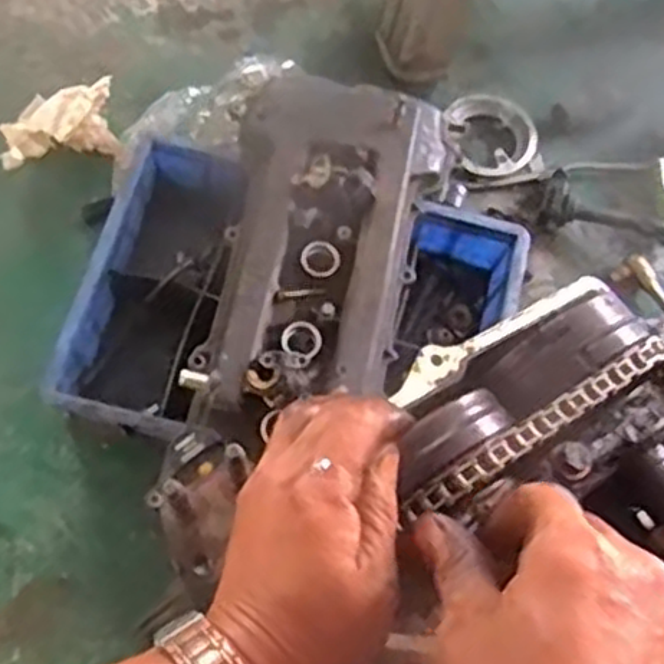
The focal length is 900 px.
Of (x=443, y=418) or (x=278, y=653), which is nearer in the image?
(x=278, y=653)

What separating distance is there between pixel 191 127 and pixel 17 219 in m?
0.23

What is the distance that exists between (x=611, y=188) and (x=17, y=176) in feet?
2.30

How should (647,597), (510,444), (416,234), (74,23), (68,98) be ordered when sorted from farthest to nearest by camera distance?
(74,23), (68,98), (416,234), (510,444), (647,597)

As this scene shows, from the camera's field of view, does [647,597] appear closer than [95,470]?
Yes

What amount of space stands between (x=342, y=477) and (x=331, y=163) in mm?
586

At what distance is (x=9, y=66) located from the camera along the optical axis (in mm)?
1111

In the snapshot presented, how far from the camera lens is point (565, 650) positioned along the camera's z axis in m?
0.28

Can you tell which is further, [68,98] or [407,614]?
[68,98]

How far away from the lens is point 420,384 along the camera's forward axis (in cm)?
43.3

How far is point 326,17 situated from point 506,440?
0.95 m

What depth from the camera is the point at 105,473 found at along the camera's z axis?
3.070 feet

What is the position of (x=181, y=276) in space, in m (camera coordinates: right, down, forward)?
(-0.154, -0.057, 0.923)

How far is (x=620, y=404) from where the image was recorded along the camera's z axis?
0.42 meters

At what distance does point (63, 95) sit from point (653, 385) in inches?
32.82

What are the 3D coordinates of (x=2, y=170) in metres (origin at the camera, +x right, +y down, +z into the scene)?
(-0.387, -0.190, 1.047)

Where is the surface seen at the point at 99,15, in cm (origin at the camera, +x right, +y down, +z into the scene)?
(-29.8, -40.8, 114.9)

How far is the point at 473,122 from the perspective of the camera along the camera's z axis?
1.10 m

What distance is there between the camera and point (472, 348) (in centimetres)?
45.0

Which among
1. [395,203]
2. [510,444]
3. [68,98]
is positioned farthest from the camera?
[68,98]

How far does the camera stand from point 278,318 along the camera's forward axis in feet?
2.81

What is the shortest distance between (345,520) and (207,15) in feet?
3.26

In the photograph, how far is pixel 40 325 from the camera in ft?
3.23
